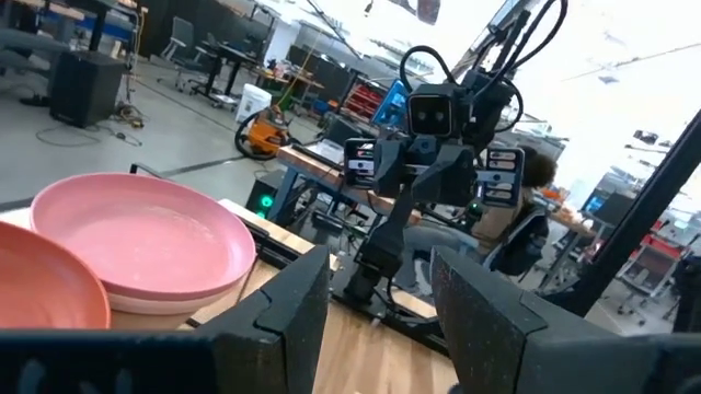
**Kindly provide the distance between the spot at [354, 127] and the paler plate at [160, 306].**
Close to 2.153 meters.

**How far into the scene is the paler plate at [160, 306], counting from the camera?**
Roughly 0.287 meters from the viewpoint.

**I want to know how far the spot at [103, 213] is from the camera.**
It's about 0.367 meters away.

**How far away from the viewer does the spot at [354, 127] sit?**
It's about 2.357 meters away.

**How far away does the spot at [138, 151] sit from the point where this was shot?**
Maybe 3.120 meters.

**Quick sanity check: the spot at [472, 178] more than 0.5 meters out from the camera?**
No

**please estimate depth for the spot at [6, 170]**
Maybe 2.082 meters.

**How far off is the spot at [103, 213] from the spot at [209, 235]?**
It comes to 0.112 meters.

